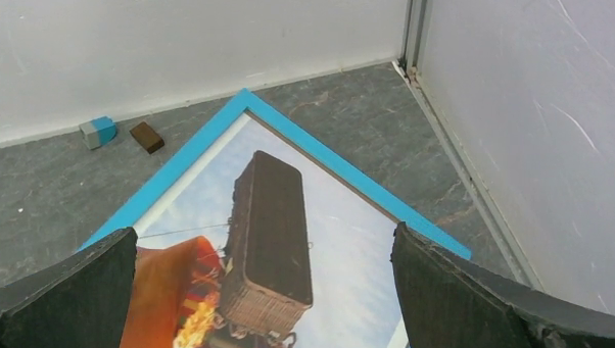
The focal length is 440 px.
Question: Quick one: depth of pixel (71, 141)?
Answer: 0.71 m

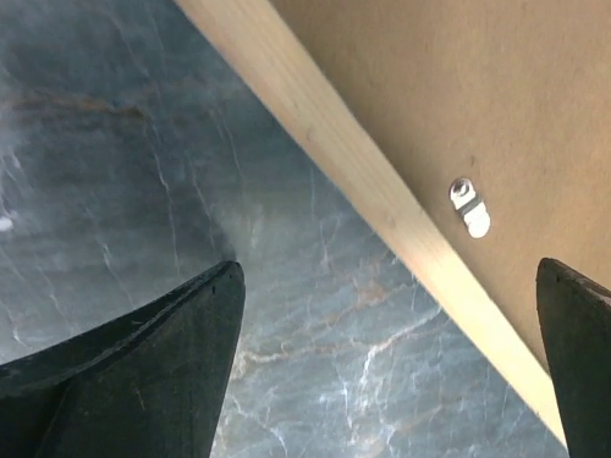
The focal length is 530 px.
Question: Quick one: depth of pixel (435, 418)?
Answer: 0.23 m

